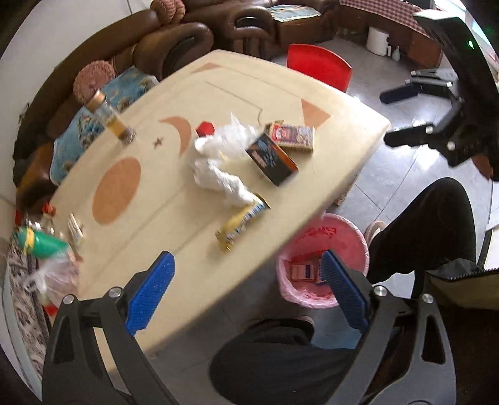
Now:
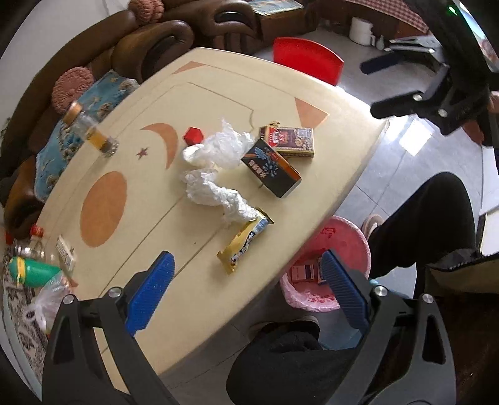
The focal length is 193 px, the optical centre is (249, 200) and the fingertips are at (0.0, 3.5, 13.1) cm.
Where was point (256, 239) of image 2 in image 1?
[252, 222]
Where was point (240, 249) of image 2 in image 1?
[236, 228]
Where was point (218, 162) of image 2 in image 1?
[224, 151]
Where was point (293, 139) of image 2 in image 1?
[295, 135]
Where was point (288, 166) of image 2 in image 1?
[286, 157]
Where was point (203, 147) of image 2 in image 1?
[213, 138]
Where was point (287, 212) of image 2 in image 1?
[283, 199]
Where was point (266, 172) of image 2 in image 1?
[267, 162]
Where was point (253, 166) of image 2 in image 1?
[255, 156]
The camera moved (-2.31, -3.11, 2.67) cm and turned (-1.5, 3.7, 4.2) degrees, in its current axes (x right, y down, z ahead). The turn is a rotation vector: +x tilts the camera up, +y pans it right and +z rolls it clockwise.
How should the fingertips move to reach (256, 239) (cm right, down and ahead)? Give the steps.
Same point in image 1: (252, 222)
Lens distortion: small
With the camera's turn undone = (252, 222) rotated by (1.5, -3.7, -4.2) degrees = (241, 217)
Disparity in y = 217 − 239 = -22 px
Pixels from centre = 217 − 200 = 17 px
Depth = (focal length × move down − pixels from centre × move ahead) / disparity = (193 × (-3.11) − 17 × 2.67) / (-22) = (-600.23 − 45.39) / (-22) = -645.62 / (-22) = 29.3 cm
Right of the camera = (x − centre x) × depth / focal length = (256 − 249) × 29.3 / 193 = 1.1 cm
Down from the camera = (y − centre y) × depth / focal length = (239 − 200) × 29.3 / 193 = 5.9 cm
From the fingertips = (right, down, depth) − fingertips = (1.1, 5.9, 29.3) − (0.0, 3.5, 13.1) = (1.1, 2.4, 16.2) cm
If I closed now, would that point be between the fingertips? no
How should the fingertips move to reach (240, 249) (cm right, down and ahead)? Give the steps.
Same point in image 1: (236, 228)
Lens distortion: small
With the camera's turn undone = (236, 228) rotated by (1.5, -3.7, -4.2) degrees = (225, 224)
Disparity in y = 224 − 249 = -25 px
Pixels from centre = 224 − 200 = 24 px
Depth = (focal length × move down − pixels from centre × move ahead) / disparity = (193 × (-3.11) − 24 × 2.67) / (-25) = (-600.23 − 64.08) / (-25) = -664.31 / (-25) = 26.6 cm
Right of the camera ≈ -1.4 cm
Down from the camera ≈ 6.9 cm
From the fingertips = (right, down, depth) − fingertips = (-1.4, 6.9, 26.6) − (0.0, 3.5, 13.1) = (-1.4, 3.4, 13.5) cm
If I closed now, would that point be between the fingertips? no
